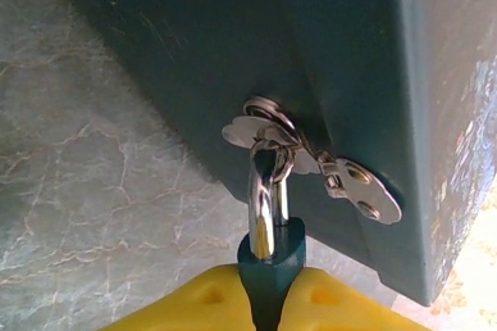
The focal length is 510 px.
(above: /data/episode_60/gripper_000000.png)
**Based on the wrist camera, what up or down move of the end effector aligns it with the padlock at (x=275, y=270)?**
0.5 inches up.

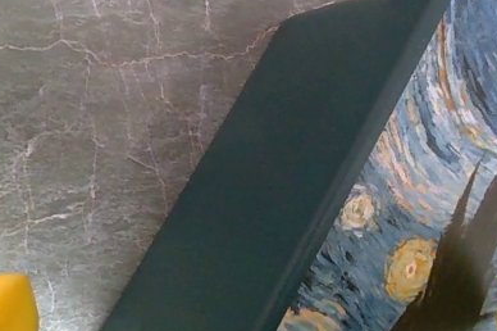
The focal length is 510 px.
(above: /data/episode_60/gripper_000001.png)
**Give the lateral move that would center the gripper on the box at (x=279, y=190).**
0.1 inches right.

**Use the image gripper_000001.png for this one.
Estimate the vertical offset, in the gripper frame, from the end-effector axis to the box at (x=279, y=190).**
0.7 inches up.

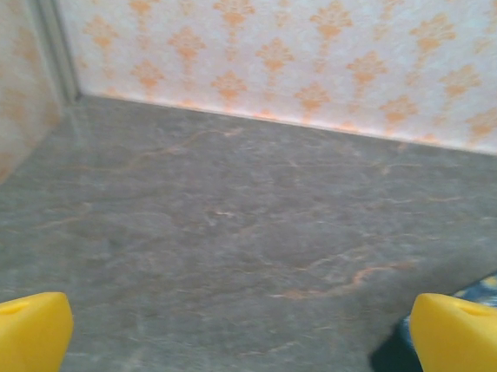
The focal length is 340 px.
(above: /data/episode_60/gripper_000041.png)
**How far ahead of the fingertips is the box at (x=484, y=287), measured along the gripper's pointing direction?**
6.0 inches.

